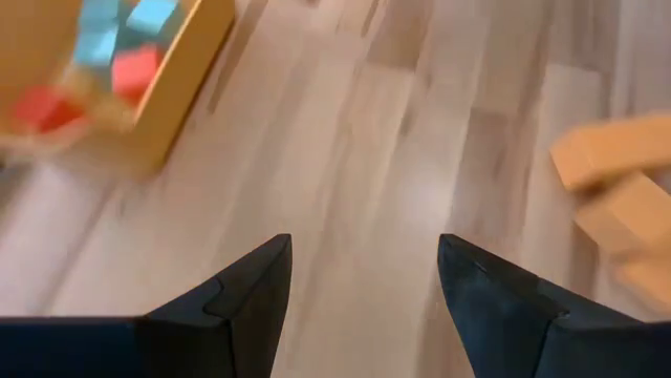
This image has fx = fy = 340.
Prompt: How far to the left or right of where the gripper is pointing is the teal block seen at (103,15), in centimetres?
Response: left by 18.0 cm

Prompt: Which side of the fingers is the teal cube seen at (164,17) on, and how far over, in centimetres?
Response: left by 13.4 cm

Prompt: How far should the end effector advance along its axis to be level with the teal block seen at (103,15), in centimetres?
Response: around 17.4 cm

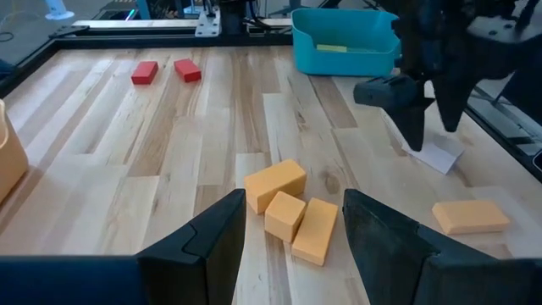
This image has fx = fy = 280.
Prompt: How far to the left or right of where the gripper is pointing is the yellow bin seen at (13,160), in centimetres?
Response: left by 28.5 cm

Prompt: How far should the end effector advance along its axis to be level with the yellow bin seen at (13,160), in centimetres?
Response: around 17.1 cm

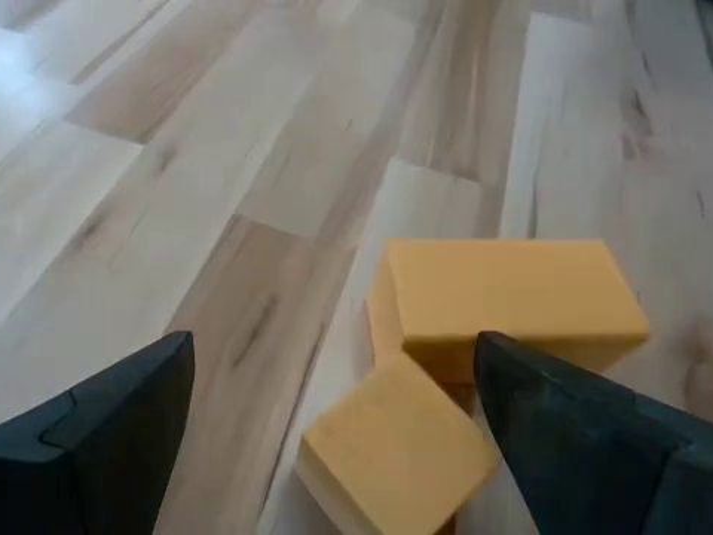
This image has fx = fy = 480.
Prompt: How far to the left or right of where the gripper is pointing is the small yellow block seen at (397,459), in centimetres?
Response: right by 0.9 cm

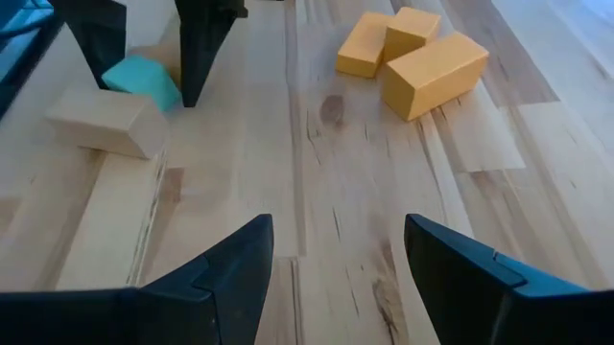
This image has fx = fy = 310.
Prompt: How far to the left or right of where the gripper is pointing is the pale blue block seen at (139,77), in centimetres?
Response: left by 12.8 cm

